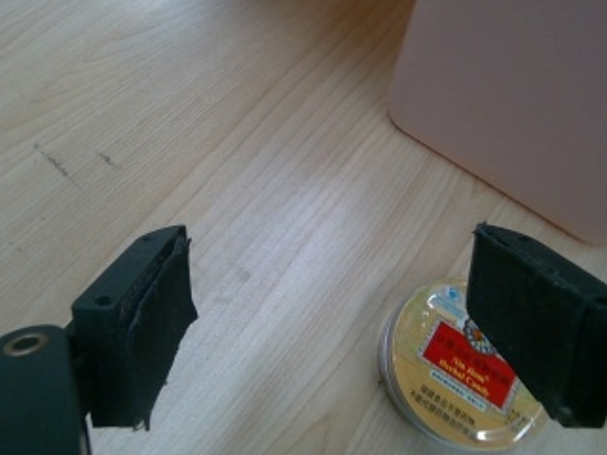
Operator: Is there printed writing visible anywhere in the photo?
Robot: Yes, there is printed writing visible.
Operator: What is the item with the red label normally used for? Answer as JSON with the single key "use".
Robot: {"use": "holding candy"}
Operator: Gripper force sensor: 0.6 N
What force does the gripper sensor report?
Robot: 0.6 N
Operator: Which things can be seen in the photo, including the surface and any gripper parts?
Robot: Round candy tin, pinkish box-like object, wood-grain surface, black gripper fingers
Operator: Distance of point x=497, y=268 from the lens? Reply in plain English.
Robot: Estimated at 9.1 cm.
